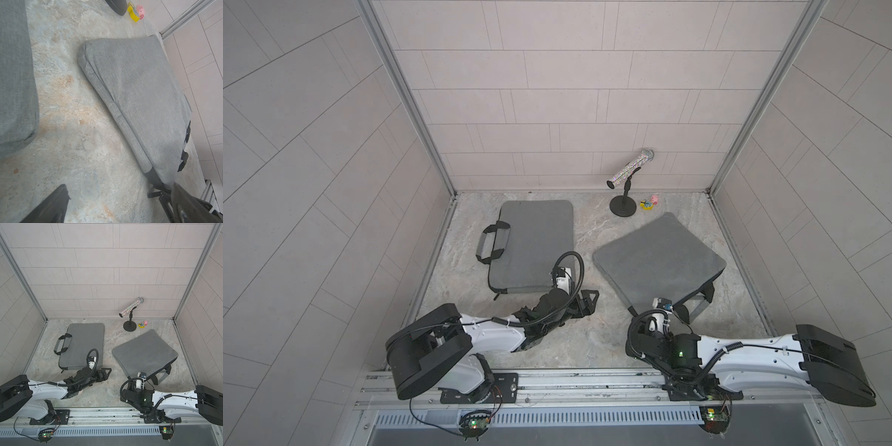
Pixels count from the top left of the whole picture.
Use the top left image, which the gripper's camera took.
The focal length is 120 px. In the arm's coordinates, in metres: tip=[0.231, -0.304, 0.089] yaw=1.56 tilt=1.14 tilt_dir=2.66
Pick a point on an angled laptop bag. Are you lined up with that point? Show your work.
Angled laptop bag: at (140, 96)
Going straight down, the gripper lands at: (72, 185)
Gap right in the image ≈ 0.101 m
Gap up in the image ≈ 0.151 m
Image right, in the arm's axes = (cos(yaw), sin(yaw)) = (cos(1.56), sin(1.56)) = (0.011, 1.000)
Image up, in the arm's axes = (-sin(yaw), cos(yaw)) = (-1.000, 0.011)
Move = gap right · image right + gap up · image up = 0.101 · (0.011, 1.000) + 0.151 · (-1.000, 0.011) = (-0.150, 0.103) m
Target = tip + move = (0.231, -0.304) + (-0.150, 0.103) = (0.081, -0.201) m
Length of the move = √((-0.150)² + 0.103²) = 0.182 m
Lined up (within 0.02 m)? 0.182 ≥ 0.02, so no
